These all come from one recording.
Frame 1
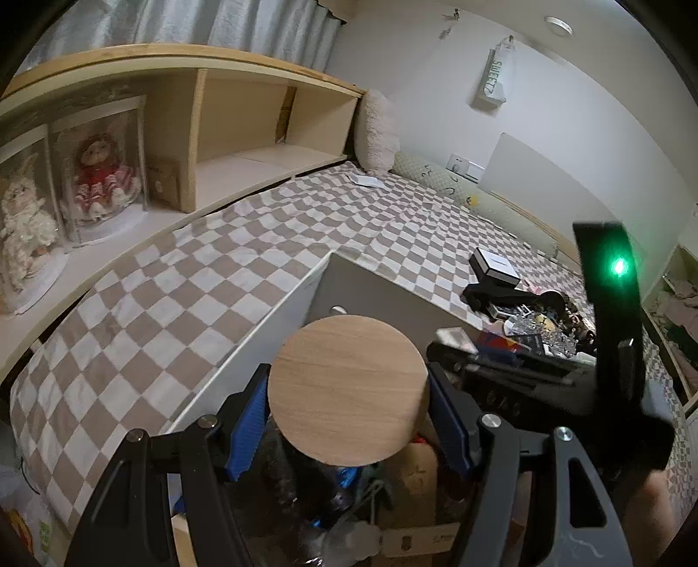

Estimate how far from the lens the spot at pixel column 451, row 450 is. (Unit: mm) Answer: 74
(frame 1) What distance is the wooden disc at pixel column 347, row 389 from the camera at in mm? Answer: 102
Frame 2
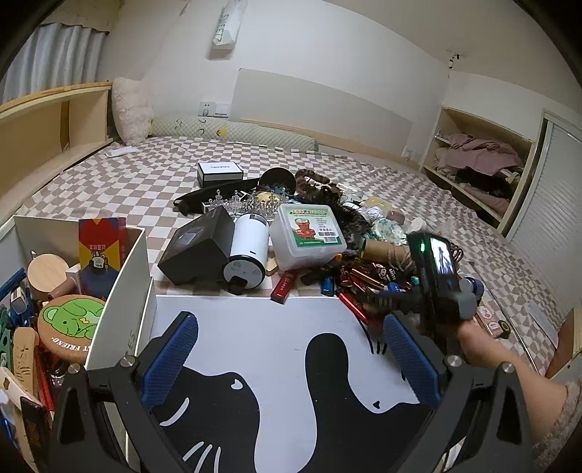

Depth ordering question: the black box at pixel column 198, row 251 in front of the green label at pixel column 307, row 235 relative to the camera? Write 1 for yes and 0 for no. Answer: 1
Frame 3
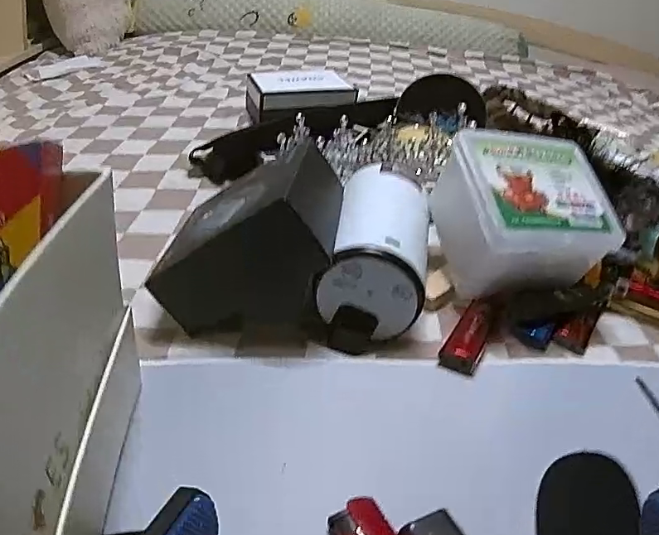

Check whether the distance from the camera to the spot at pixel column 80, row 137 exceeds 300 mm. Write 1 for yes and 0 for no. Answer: 1
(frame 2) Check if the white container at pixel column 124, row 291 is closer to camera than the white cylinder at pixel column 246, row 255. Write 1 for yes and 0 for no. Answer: 1
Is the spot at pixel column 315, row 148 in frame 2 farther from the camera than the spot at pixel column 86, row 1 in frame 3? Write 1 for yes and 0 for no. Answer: 1
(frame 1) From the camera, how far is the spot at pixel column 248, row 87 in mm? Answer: 584
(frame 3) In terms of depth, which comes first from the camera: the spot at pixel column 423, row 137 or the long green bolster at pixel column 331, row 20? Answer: spot at pixel column 423, row 137
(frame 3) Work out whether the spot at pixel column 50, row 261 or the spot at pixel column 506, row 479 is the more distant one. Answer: spot at pixel column 506, row 479
